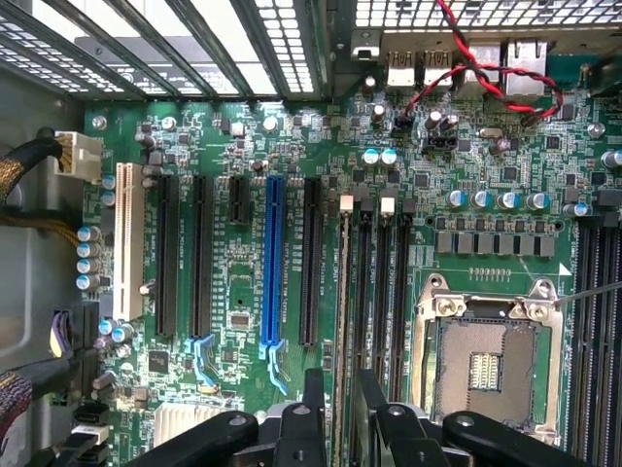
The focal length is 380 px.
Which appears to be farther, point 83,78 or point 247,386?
point 247,386

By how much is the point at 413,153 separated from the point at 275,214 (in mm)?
81

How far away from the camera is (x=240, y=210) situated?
0.674 feet

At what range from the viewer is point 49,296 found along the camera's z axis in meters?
0.207

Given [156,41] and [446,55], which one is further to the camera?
[446,55]

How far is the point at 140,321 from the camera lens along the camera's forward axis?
221 millimetres

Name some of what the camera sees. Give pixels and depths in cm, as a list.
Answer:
- CPU socket (487, 365): 20.3 cm
- ram (341, 292): 20.9 cm

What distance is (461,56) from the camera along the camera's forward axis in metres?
0.186

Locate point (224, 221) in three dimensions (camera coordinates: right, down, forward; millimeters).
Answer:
(-49, -9, 216)

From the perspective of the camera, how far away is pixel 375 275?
208 mm

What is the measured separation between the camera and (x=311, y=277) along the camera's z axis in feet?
0.682

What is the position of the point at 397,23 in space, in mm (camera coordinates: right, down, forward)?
(38, -93, 166)

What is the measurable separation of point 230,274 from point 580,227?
189 mm

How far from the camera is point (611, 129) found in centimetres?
19.6

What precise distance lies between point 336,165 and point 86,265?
0.151m

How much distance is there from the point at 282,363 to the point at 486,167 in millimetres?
154

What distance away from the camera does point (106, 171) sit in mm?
221
